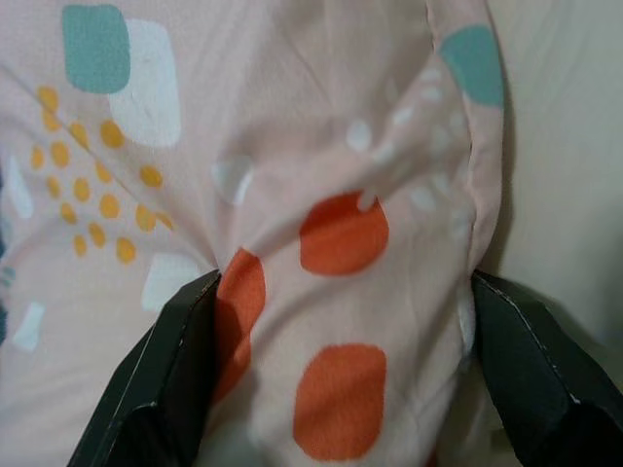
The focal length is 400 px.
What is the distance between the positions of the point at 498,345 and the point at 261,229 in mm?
58

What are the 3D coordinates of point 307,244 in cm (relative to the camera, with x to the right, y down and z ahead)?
(-0.1, 0.4, 8.7)

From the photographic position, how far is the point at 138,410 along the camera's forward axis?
6.6 centimetres

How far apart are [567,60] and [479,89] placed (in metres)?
0.022

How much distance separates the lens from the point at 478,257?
0.096 metres

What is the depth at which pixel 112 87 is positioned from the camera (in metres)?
0.107

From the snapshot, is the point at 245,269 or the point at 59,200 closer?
the point at 245,269

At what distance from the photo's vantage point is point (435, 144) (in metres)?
0.096

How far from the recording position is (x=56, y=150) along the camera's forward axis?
0.128m

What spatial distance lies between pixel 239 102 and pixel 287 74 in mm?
13

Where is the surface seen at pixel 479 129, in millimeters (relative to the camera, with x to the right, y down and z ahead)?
(40, -24, 95)

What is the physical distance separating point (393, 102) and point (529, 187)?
0.042 m

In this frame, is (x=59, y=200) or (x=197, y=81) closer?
(x=197, y=81)

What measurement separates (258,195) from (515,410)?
0.069 m

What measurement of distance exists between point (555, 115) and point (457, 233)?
0.038 meters

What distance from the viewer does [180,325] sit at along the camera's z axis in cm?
8.1

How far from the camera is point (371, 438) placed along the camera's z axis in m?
0.080

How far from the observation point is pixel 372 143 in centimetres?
9.9

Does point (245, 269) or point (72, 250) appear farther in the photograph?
point (72, 250)

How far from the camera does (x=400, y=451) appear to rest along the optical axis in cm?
8.8

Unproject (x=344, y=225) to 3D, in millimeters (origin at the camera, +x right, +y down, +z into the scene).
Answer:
(7, -1, 86)
